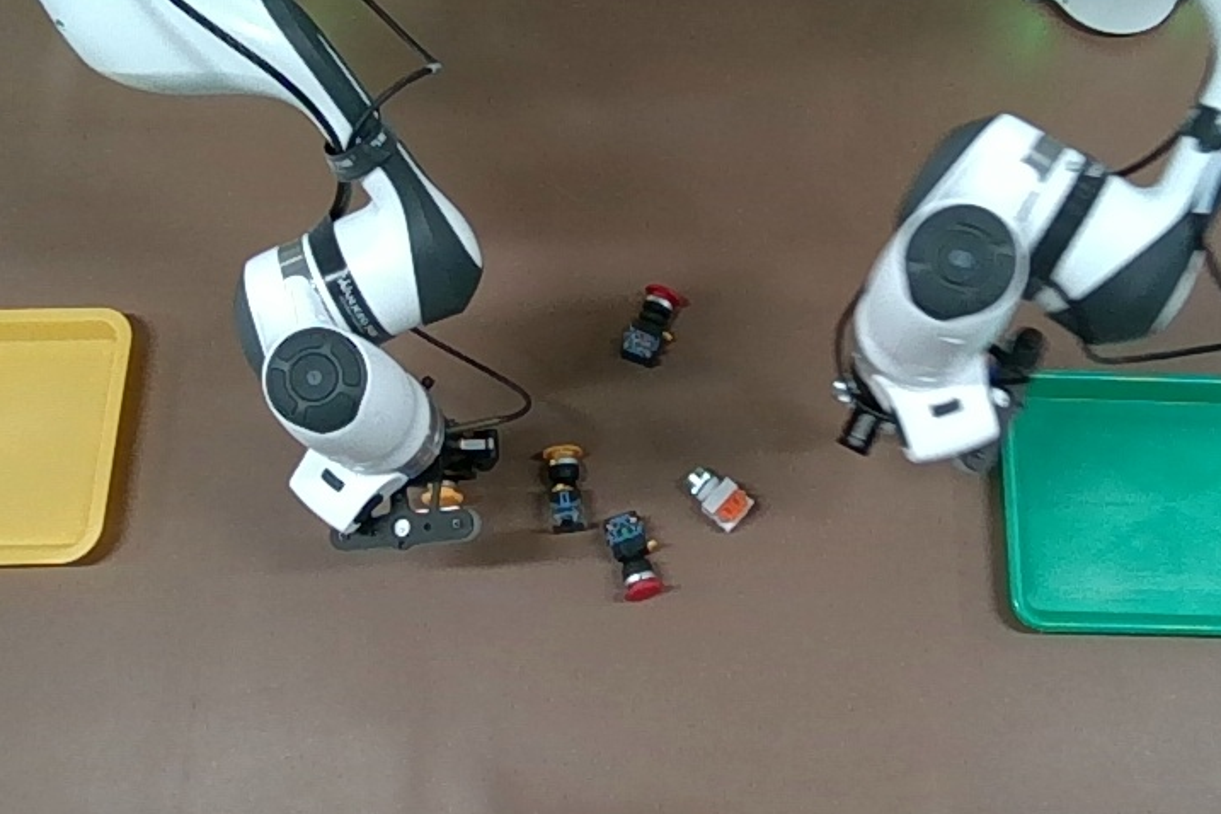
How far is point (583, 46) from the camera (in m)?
1.258
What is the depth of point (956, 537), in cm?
106.7
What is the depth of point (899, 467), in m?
1.093
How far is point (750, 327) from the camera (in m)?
1.146
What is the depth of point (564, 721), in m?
1.018
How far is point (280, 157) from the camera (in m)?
1.230
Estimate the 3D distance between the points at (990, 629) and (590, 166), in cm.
63.1
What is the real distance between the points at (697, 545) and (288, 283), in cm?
47.2
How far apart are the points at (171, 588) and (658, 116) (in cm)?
69.9
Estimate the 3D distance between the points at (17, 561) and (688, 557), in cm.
63.7
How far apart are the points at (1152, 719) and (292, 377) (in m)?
0.804
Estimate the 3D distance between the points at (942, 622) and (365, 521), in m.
0.536
